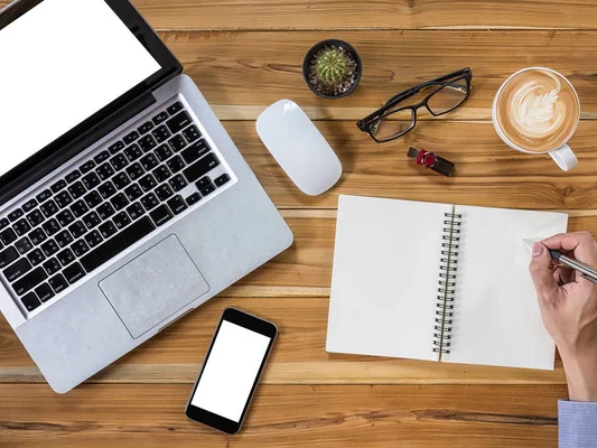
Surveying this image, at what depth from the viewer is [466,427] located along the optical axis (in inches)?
35.2

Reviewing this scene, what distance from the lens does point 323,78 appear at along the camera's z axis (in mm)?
861

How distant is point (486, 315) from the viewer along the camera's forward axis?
88 centimetres

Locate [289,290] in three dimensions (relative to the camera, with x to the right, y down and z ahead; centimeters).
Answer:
(-1, 10, 90)

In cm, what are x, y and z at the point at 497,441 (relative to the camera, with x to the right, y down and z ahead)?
(31, 34, 89)

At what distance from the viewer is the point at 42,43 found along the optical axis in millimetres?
788

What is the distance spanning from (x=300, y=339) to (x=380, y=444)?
0.21 m

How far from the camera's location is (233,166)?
2.74 ft

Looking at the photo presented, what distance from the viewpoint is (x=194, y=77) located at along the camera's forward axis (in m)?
0.90

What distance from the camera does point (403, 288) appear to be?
885 millimetres

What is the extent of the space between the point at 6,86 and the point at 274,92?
0.38m

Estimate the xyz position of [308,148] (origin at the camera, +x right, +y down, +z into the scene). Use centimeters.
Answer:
(1, -11, 84)

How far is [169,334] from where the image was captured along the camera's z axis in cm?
90

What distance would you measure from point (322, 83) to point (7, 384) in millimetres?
683

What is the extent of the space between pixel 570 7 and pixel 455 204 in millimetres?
355

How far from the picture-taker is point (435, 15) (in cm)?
89

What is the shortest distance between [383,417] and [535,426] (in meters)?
0.24

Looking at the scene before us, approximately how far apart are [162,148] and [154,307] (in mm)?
236
